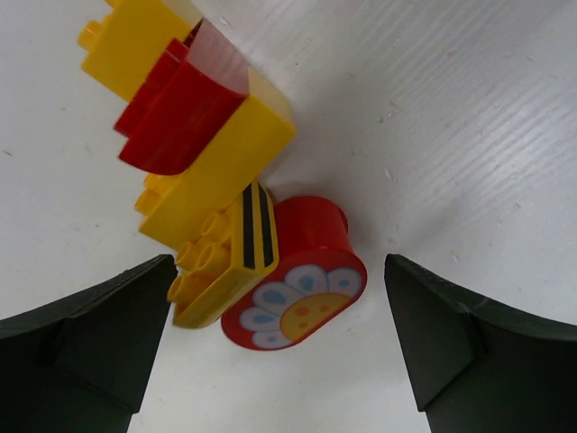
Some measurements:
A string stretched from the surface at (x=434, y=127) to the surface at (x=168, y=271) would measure 117 millimeters.
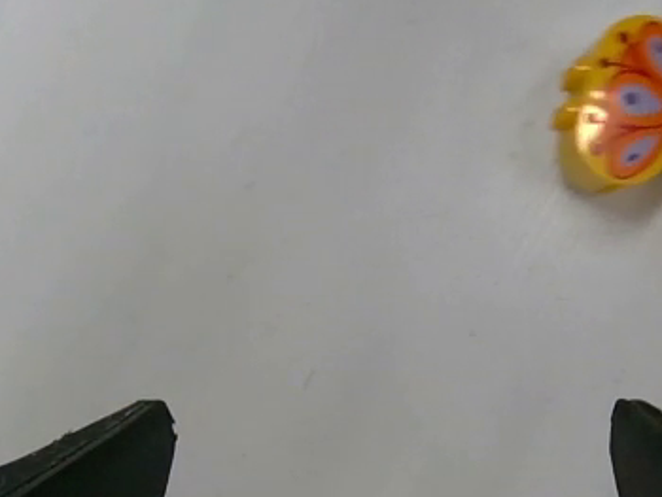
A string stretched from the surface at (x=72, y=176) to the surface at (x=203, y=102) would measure 82 millimeters.
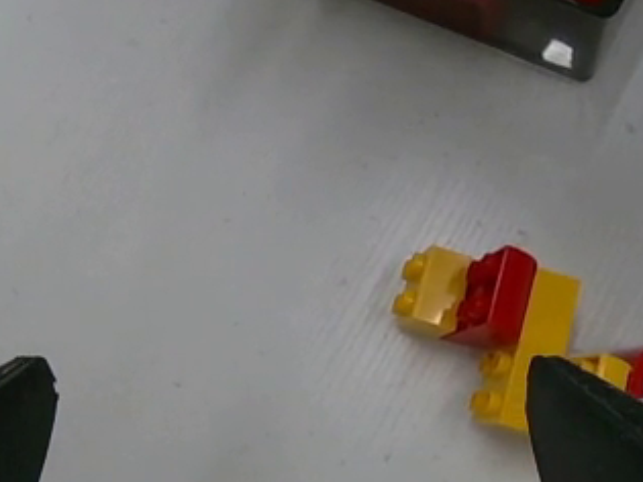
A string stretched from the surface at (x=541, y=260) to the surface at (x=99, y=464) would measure 221 millimeters.
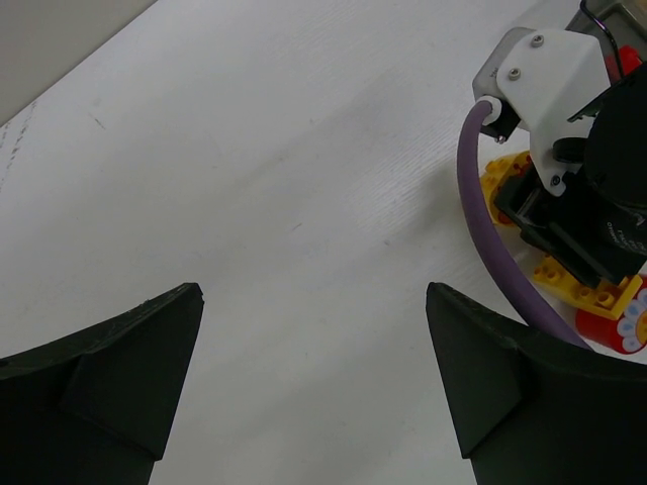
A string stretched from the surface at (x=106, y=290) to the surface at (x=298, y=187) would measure 211 millimeters.
